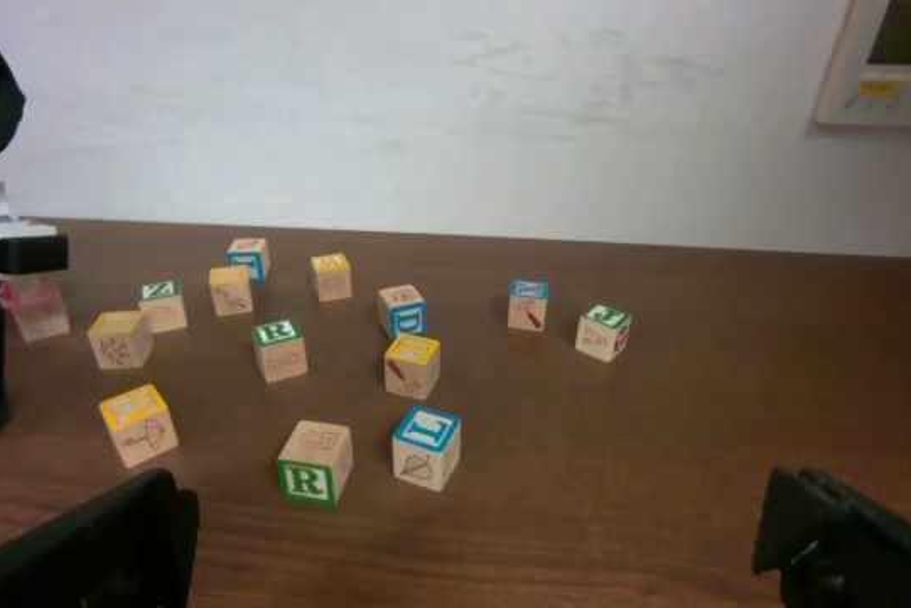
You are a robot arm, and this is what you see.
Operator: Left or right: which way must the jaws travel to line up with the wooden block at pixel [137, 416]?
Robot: left
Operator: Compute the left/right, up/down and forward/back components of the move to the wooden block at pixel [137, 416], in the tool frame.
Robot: 17.9 cm to the left, 11.7 cm down, 18.2 cm forward
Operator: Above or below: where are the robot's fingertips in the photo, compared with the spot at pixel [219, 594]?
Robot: above
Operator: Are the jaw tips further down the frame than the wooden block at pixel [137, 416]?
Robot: yes
